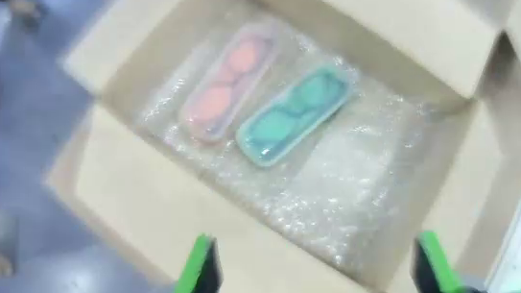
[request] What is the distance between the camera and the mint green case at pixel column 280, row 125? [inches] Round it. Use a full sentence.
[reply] The distance from the camera to the mint green case at pixel column 280, row 125 is 17 inches.
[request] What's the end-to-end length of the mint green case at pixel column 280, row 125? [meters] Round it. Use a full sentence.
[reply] Measured end to end, the mint green case at pixel column 280, row 125 is approximately 0.17 meters.
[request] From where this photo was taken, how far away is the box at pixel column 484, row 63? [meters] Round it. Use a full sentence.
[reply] The camera is separated from the box at pixel column 484, row 63 by 0.42 meters.
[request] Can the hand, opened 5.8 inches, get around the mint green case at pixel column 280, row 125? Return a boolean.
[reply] true
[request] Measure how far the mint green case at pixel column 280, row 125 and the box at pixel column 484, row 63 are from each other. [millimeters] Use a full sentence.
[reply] A straight line from the mint green case at pixel column 280, row 125 to the box at pixel column 484, row 63 would be 289 millimeters long.
